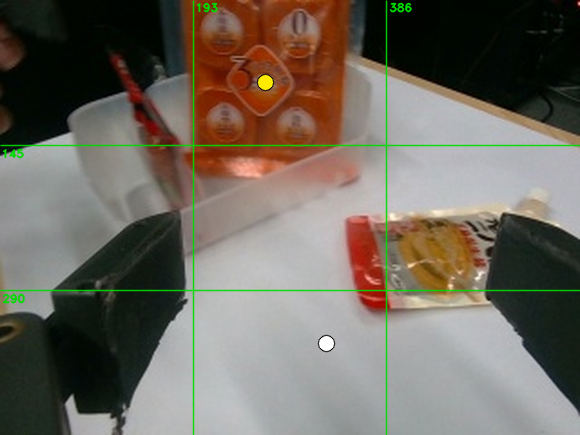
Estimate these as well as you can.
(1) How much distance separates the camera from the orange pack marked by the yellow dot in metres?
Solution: 0.354
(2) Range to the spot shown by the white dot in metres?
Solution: 0.254
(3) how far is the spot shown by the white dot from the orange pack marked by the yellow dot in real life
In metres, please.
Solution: 0.231
